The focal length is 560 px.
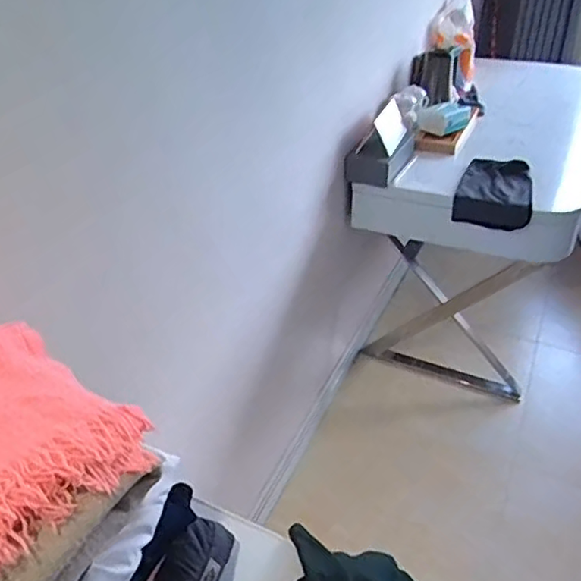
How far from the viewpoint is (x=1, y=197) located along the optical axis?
1.686 m

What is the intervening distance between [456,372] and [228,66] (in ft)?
4.022

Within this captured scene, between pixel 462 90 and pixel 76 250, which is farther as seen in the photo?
pixel 462 90

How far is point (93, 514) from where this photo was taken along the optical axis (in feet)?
1.502

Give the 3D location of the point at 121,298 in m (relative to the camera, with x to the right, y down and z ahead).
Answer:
(-0.566, 0.027, 1.865)

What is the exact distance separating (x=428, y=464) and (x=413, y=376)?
1.367ft

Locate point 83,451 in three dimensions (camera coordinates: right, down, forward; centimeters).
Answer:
(-17.4, 13.5, 46.8)

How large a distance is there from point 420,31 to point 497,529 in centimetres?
154.5

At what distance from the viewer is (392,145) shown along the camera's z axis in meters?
1.519

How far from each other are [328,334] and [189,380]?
49.6 centimetres

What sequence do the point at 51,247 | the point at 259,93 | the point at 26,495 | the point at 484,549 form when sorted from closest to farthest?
the point at 26,495
the point at 484,549
the point at 259,93
the point at 51,247

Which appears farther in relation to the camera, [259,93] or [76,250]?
[76,250]

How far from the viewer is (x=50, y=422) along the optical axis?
1.597 ft

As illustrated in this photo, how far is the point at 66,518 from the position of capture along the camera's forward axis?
0.441 meters

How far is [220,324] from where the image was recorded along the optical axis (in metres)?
1.901

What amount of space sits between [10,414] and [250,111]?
51.10 inches

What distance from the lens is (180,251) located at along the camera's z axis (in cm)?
184.7

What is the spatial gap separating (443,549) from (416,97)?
50.00 inches

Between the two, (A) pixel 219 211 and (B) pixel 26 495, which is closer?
(B) pixel 26 495

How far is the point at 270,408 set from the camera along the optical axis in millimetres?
1863

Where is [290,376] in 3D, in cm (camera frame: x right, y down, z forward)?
(-0.1, 29.3, 189.4)

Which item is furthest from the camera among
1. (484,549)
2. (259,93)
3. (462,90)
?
(462,90)

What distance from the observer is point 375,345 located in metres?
1.992
